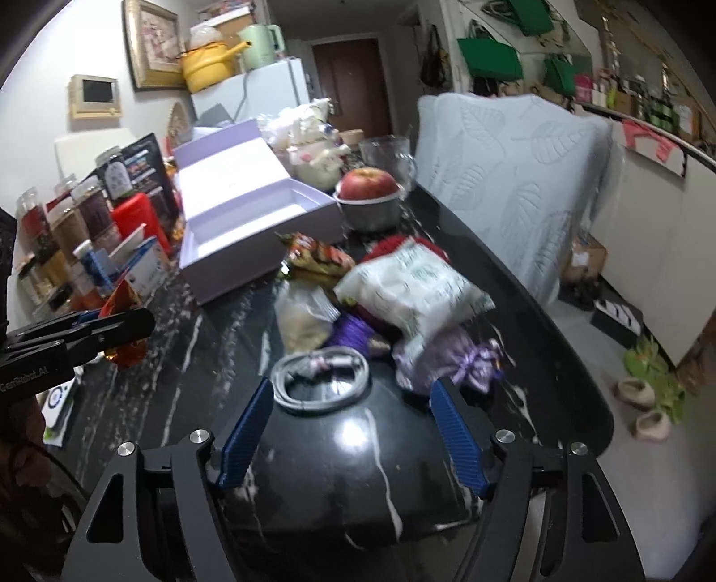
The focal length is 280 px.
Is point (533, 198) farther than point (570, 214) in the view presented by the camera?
Yes

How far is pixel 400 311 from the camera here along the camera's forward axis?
16.7 cm

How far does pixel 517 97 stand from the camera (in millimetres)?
357

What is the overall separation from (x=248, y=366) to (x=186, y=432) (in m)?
0.09

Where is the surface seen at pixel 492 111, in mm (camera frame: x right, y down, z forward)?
(286, -397, 405)

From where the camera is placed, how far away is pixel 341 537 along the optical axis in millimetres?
120

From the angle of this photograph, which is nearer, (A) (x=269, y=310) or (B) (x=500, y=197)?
(A) (x=269, y=310)

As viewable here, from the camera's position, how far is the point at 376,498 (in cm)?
13.6

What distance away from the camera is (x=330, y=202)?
33.7 centimetres

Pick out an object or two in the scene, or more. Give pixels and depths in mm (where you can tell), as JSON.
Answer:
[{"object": "lilac drawstring bag", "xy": [452, 358], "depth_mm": 162}, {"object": "white patterned pouch", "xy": [412, 282], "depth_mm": 179}, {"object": "gold-red wrapper", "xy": [313, 258], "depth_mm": 227}, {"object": "coiled white cable", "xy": [320, 381]}, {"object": "pale packet", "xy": [300, 318], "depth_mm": 218}, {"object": "red box", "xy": [134, 215], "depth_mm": 371}]

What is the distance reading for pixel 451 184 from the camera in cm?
53.1

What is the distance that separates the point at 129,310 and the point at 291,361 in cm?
13.0

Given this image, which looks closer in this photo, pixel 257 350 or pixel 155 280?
pixel 257 350

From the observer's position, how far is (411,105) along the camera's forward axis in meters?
2.68

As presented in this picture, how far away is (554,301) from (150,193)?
164.6cm

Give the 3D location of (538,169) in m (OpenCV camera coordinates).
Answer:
(0.292, -0.214, 0.322)

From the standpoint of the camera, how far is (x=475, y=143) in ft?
1.48

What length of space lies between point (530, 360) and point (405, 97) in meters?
3.69
